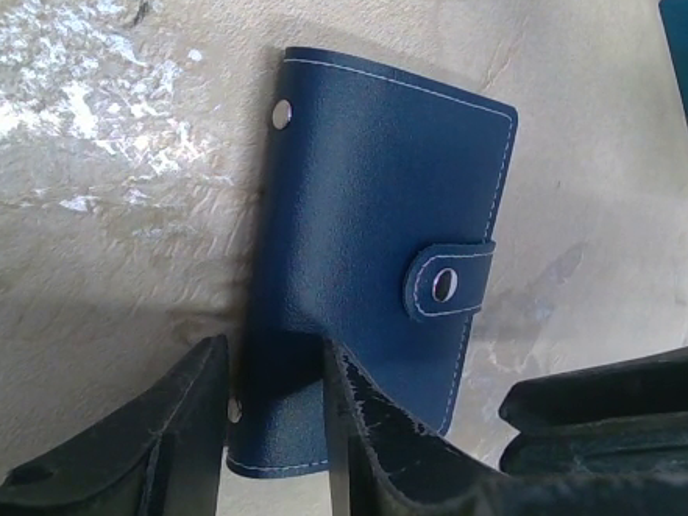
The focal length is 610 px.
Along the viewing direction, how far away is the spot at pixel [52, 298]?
About 4.8 in.
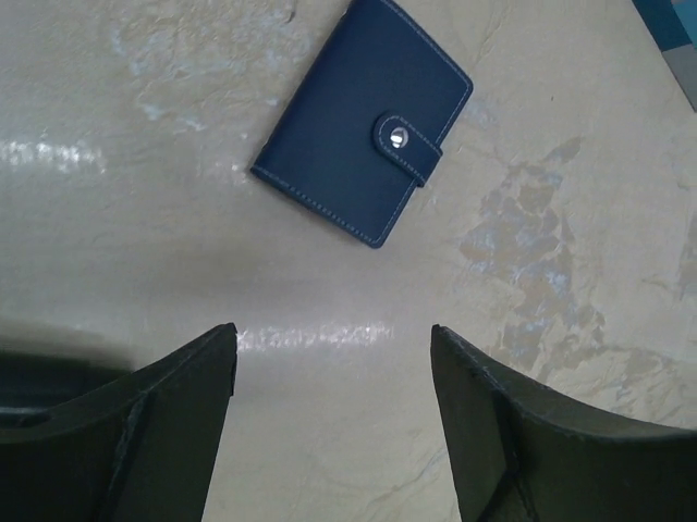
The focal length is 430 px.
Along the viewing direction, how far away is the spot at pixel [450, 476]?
About 11.5 in.
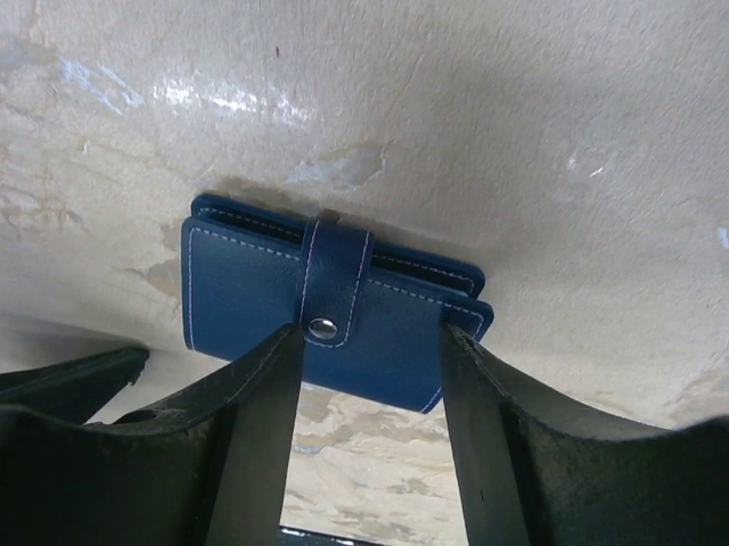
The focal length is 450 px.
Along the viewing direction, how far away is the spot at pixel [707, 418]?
About 1.3 in.
